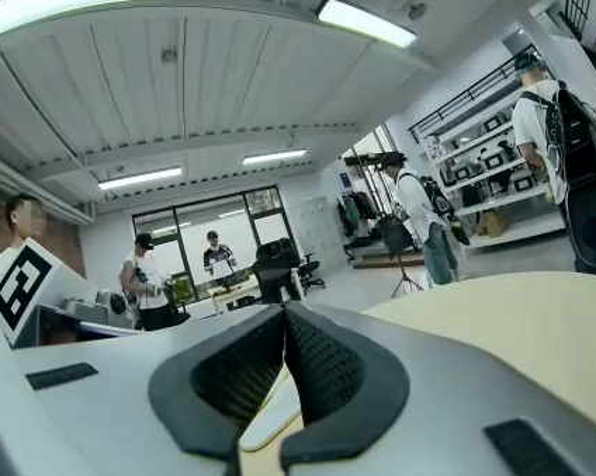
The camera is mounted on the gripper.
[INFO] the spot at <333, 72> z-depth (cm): 223
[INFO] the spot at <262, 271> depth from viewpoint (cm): 227
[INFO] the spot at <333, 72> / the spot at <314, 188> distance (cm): 324
